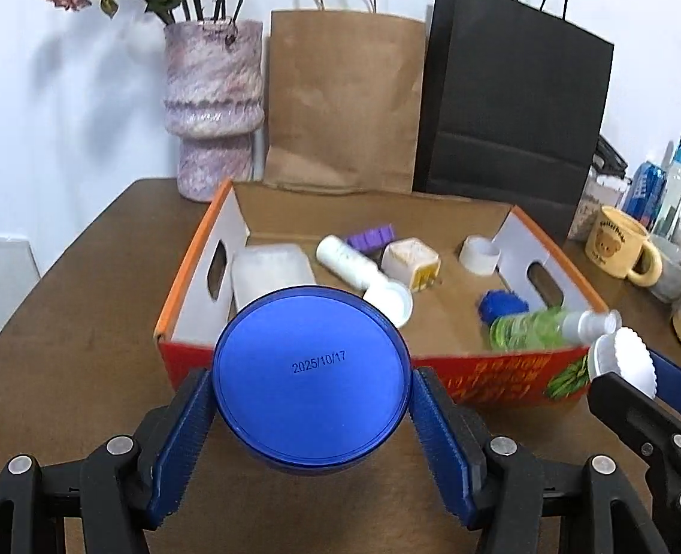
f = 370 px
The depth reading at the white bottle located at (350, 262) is 0.336 metres.
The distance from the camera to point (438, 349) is 0.293 metres.
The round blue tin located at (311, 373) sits 0.116 metres from the camera.
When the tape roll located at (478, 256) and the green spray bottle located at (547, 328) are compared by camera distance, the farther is the tape roll.
